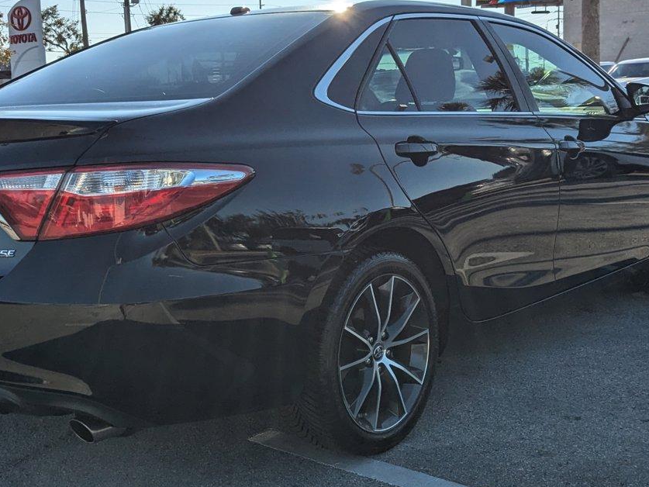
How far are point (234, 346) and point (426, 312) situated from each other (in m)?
1.03

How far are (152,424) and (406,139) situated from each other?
4.63 ft

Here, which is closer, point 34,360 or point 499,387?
point 34,360

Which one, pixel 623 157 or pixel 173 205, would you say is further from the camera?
pixel 623 157

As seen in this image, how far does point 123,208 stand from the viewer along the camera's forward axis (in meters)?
2.83

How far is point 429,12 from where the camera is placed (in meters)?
4.21

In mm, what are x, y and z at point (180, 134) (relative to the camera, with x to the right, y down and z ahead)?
(-425, -321, 2971)

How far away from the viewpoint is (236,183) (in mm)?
3015

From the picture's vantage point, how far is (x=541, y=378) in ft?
14.8

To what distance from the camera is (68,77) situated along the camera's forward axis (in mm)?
3951

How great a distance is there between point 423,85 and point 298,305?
1.21 m

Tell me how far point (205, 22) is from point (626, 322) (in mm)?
2818

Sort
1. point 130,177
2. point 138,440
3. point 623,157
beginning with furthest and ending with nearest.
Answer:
point 623,157 → point 138,440 → point 130,177

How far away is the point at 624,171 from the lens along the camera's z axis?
518 centimetres

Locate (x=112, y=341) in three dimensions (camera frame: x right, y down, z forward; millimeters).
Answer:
(-595, 275, 2826)

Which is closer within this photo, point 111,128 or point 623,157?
point 111,128

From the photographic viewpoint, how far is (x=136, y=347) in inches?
112

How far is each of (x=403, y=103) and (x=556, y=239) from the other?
47.4 inches

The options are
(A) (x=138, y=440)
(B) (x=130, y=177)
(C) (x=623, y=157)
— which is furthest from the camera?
(C) (x=623, y=157)

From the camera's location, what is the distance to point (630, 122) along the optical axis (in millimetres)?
5367

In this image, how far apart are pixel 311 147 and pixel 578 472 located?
1418 mm

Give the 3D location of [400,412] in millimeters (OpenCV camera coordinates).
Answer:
(279, 621, 3732)

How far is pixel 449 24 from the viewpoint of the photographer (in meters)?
4.31
